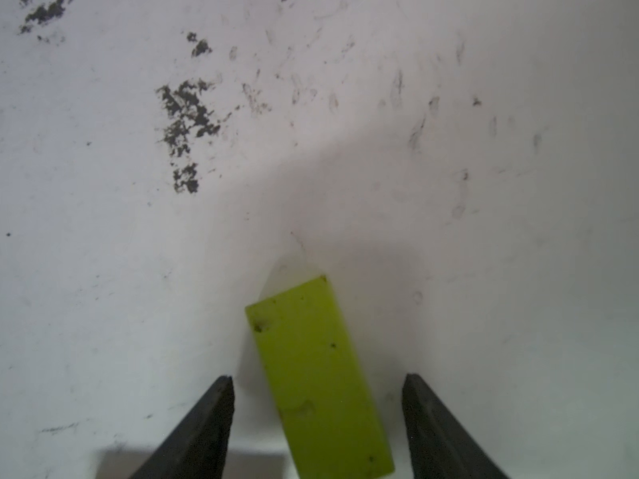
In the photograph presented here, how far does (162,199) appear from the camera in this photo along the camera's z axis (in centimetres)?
11.2

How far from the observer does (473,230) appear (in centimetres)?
10.1

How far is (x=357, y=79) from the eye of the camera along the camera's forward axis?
110mm

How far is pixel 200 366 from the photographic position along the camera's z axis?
105mm

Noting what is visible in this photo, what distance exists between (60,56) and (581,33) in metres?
0.223

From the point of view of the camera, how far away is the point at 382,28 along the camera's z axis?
11.1cm

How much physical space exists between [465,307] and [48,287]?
6.64 inches

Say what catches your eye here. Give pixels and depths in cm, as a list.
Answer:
- lime green block (318, 373): 8.5 cm

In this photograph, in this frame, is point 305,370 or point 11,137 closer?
point 305,370

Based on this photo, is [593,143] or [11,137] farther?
[11,137]

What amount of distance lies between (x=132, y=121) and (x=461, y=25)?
0.144 metres

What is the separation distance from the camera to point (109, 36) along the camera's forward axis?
12.1 centimetres

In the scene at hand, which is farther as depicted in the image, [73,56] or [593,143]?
[73,56]

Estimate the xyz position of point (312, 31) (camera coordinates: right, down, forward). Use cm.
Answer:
(-0.3, -8.3, 11.4)

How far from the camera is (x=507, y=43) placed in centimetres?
10.6

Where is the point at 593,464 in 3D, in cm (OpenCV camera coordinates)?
(9.2, 7.1, 9.2)

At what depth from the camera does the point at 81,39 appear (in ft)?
0.402

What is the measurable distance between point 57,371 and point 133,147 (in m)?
0.092
